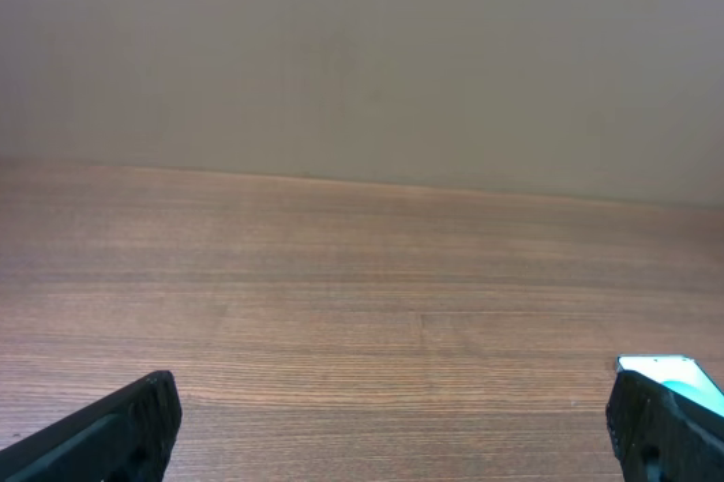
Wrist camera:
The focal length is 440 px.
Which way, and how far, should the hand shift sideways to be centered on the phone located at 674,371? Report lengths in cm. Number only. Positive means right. 22.0
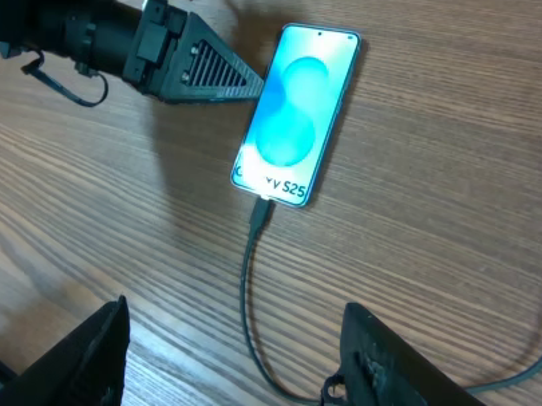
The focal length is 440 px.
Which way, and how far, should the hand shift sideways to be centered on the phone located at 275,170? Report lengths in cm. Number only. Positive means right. 3.1
